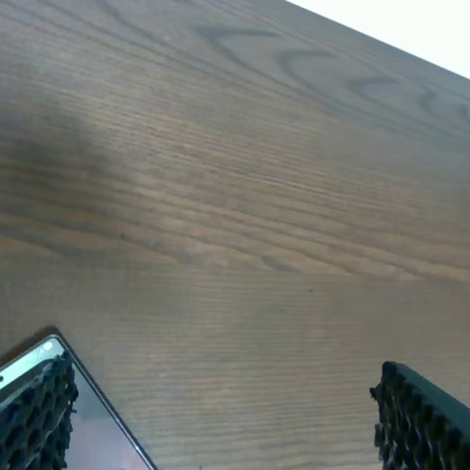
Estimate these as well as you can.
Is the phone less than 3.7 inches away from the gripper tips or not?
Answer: No
